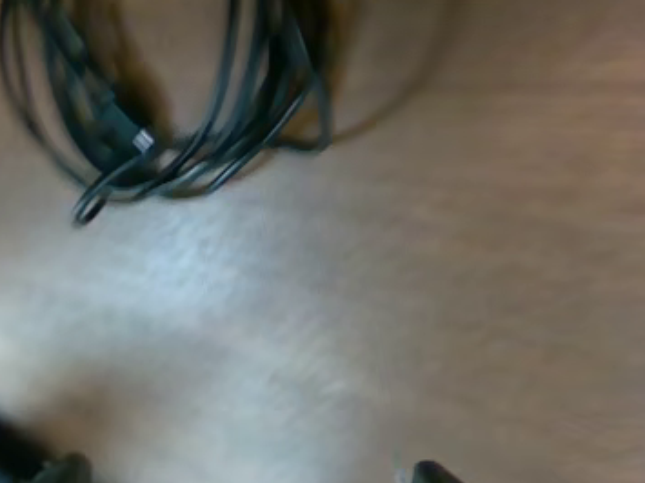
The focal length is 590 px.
Prompt: How much is the distance from the point at 567,51 to the point at 131,273?
a. 10 cm
b. 20 cm
c. 3 cm
d. 5 cm
Response: b. 20 cm

Prompt: Let me check the distance from the point at 49,256 to the point at 153,111.
a. 8 cm
b. 13 cm
Response: b. 13 cm

Prompt: How far away does the point at 422,445 sit from the point where this was shot?
a. 37 cm
b. 6 cm
c. 20 cm
d. 11 cm
Response: c. 20 cm

Prompt: Estimate the distance from the camera to the point at 62,413.
a. 4 cm
b. 8 cm
c. 36 cm
d. 17 cm
Response: c. 36 cm

Prompt: Compute the depth difference, the point at 49,256 minus the point at 153,111.
a. 3 cm
b. 5 cm
c. 13 cm
d. 8 cm
Response: d. 8 cm

Prompt: i need the depth for the point at 133,275
a. 48 cm
b. 27 cm
Response: b. 27 cm

